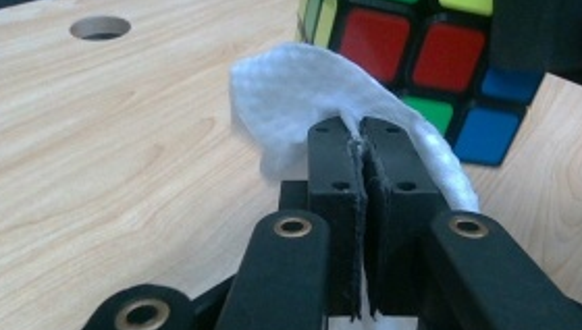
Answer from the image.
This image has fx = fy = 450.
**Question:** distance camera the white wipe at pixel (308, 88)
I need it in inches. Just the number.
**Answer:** 3.7

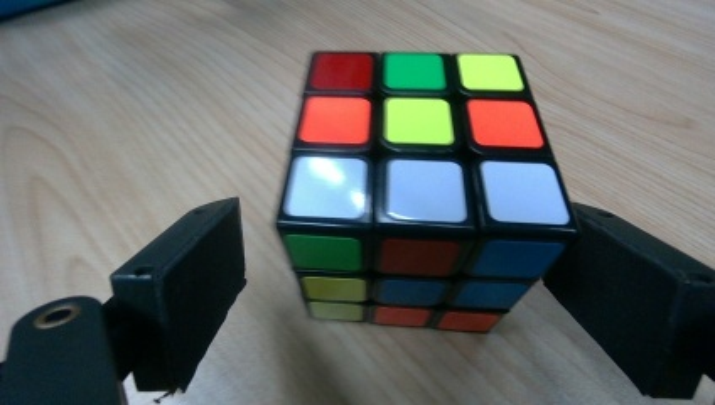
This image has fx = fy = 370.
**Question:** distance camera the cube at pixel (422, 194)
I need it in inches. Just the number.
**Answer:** 2.7

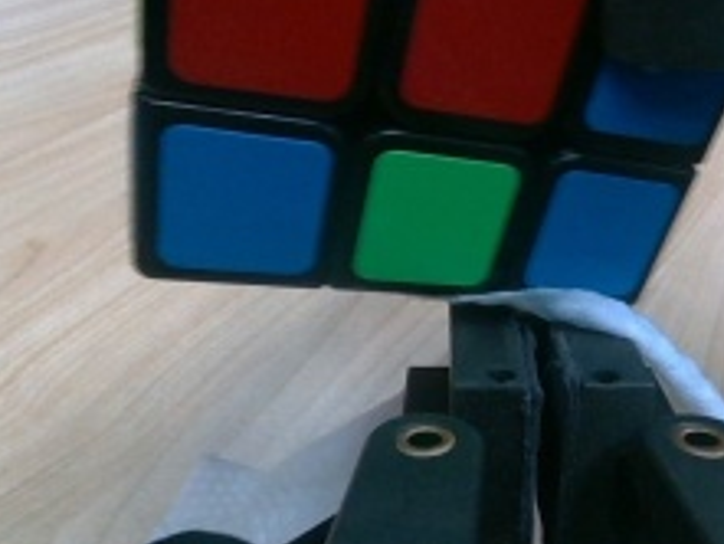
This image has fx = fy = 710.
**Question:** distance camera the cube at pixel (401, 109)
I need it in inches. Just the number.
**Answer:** 2.2

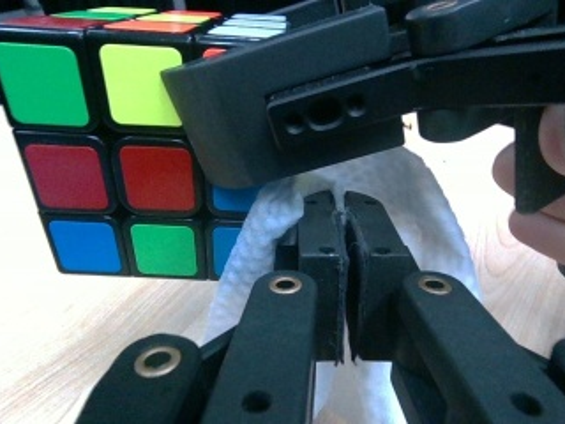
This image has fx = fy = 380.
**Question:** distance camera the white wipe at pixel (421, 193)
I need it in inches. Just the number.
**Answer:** 4.0

